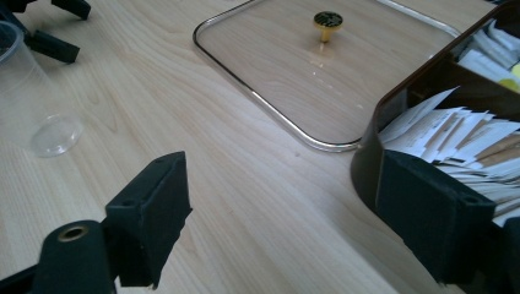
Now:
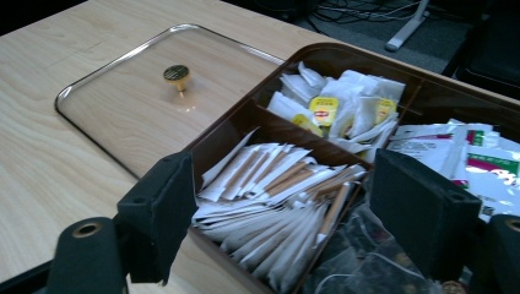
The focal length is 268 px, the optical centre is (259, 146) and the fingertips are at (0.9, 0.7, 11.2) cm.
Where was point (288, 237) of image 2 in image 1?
out of view
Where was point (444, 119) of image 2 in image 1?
out of view
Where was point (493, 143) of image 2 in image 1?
out of view
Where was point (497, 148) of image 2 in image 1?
out of view
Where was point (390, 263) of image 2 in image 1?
out of view
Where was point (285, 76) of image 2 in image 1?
[481, 34]
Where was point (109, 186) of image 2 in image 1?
[258, 128]
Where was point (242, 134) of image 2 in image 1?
[425, 93]
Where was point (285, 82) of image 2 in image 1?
[479, 41]
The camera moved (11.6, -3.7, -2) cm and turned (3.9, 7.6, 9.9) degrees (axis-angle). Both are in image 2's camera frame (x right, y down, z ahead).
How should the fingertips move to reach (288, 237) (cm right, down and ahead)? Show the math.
Same point in image 1: out of view, so can't triangulate
Estimated depth ~ 18.1 cm
Right of the camera = (x - centre x) * depth / focal length = (288 - 259) * 18.1 / 268 = 2.0 cm
Down from the camera = (y - centre y) * depth / focal length = (237 - 146) * 18.1 / 268 = 6.1 cm
From the fingertips = (right, down, depth) - fingertips = (2.0, 6.1, 18.1) - (0.9, 0.7, 11.2) = (1.1, 5.4, 6.9) cm
Between the fingers? no
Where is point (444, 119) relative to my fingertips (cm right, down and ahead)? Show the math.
Same point in image 1: out of view, so can't triangulate
Estimated depth ~ 27.8 cm
Right of the camera ~ 19.4 cm
Down from the camera ~ -2.9 cm
From the fingertips = (right, down, depth) - fingertips = (19.4, -2.9, 27.8) - (0.9, 0.7, 11.2) = (18.5, -3.6, 16.6) cm
Between the fingers? no
